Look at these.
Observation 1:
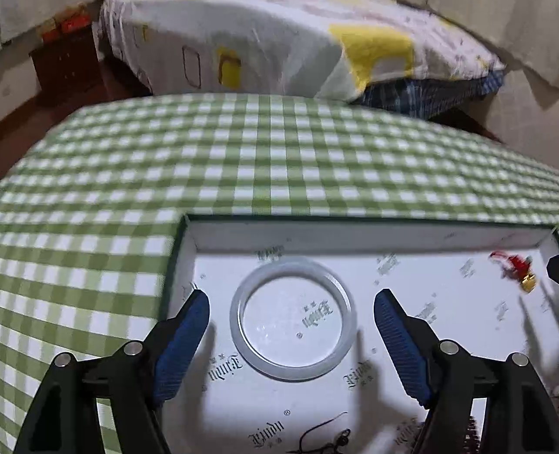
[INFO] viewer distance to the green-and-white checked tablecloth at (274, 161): 0.242 m.
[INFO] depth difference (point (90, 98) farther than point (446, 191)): 0.993 m.
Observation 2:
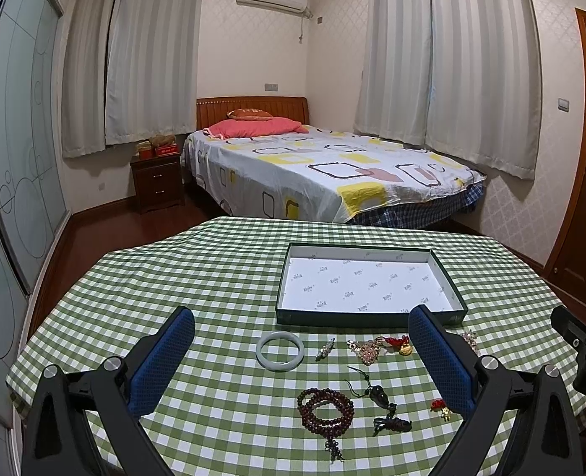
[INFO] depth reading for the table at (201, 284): 0.484 m.
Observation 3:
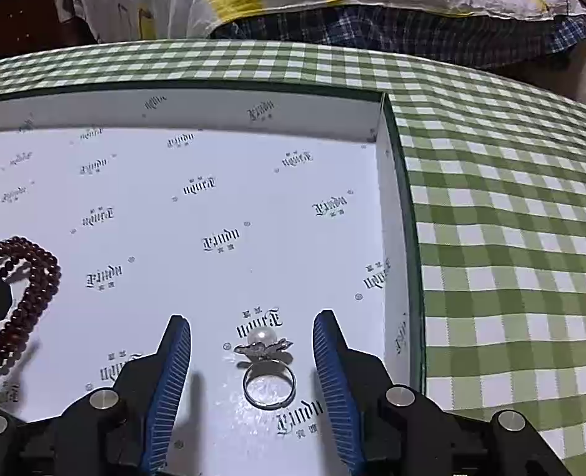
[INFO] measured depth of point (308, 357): 0.146 m.
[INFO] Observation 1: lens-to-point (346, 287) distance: 0.156 m.
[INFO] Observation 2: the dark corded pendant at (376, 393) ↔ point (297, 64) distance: 3.317 m.
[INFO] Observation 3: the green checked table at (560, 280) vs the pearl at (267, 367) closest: The pearl.
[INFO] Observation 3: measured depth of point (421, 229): 0.196 m.
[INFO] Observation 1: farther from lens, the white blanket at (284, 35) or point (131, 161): The white blanket at (284, 35).
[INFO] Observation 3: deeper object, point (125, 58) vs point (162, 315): Point (125, 58).
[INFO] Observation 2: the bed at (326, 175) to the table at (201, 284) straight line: 0.619 m.
